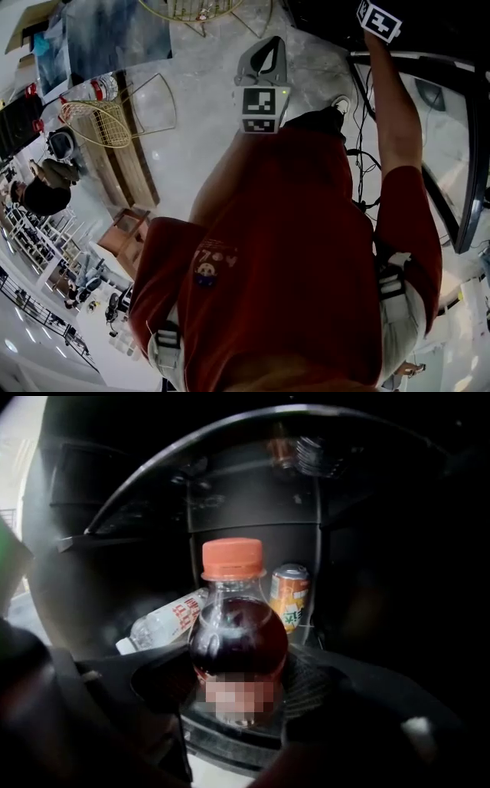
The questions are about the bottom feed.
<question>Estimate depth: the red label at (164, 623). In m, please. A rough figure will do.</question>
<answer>0.18 m</answer>
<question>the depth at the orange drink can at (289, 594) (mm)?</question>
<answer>201 mm</answer>
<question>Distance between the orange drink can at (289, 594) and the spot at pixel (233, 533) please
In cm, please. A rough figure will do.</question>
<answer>17 cm</answer>
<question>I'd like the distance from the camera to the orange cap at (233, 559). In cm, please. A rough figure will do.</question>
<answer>5 cm</answer>
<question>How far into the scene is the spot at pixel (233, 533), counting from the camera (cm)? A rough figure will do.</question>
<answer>25 cm</answer>
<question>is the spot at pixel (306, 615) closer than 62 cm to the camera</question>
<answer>yes</answer>
